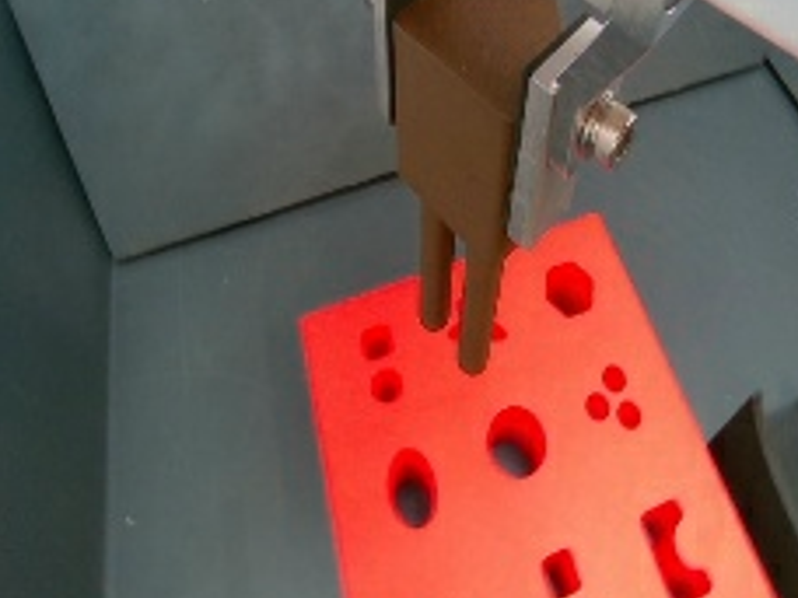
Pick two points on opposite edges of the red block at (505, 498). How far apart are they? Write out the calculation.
Physical span ≈ 22.6 cm
Edge pixels: (340, 556), (697, 432)
Apparent span = √((697 - 340)² + (556 - 432)²) = 378 px
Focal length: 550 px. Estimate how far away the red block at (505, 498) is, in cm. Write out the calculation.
Distance = focal length · physical span / apparent span = 550 · 22.6 / 378 = 32.9 cm
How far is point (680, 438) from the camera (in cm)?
34.2
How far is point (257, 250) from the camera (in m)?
0.46
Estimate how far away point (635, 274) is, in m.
0.45
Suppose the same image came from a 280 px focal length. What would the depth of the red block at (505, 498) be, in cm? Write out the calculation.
Distance = focal length · physical span / apparent span = 280 · 22.6 / 378 = 16.7 cm
